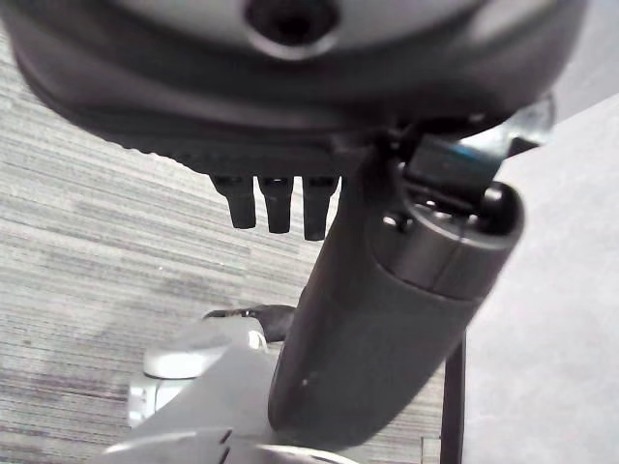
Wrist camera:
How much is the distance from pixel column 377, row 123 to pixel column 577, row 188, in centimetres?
75.9cm.
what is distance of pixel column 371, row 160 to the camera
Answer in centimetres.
6.1cm.
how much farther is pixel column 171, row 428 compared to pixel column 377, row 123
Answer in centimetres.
6.8cm.
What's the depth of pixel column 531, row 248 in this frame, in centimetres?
64.5cm.
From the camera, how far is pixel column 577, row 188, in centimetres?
59.1cm.
